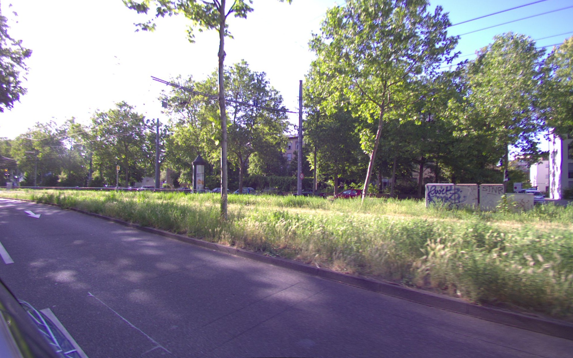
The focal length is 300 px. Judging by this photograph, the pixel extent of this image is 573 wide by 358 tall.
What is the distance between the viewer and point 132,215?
9.68 meters

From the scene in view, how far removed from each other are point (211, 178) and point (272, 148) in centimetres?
3014

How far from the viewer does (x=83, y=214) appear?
428 inches

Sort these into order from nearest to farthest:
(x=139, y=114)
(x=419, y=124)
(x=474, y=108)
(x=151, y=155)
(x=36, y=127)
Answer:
(x=474, y=108) → (x=419, y=124) → (x=151, y=155) → (x=139, y=114) → (x=36, y=127)

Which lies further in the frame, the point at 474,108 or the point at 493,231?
the point at 474,108

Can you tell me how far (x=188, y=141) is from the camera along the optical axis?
144ft

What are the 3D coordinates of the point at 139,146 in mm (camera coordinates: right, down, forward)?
(-27290, -5764, 56866)

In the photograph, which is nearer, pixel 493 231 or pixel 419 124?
pixel 493 231

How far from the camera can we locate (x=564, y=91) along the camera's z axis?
689 inches

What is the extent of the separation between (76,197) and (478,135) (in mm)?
26571

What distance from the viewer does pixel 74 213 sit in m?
11.4

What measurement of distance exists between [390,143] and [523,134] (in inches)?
351

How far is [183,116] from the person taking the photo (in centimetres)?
3903

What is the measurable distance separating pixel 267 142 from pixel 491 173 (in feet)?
88.1

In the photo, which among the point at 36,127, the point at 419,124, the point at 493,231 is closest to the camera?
the point at 493,231

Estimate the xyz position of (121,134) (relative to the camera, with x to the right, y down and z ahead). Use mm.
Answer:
(-27782, -7366, 51391)

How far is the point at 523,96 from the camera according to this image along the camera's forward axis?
17.9 m

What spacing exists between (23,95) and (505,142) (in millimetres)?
34108

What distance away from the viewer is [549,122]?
17.6m

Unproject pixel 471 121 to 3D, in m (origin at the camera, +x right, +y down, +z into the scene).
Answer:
(13.20, -3.83, 20.71)

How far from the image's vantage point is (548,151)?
2061 cm

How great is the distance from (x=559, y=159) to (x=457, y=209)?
171 ft

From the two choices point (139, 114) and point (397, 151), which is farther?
point (139, 114)
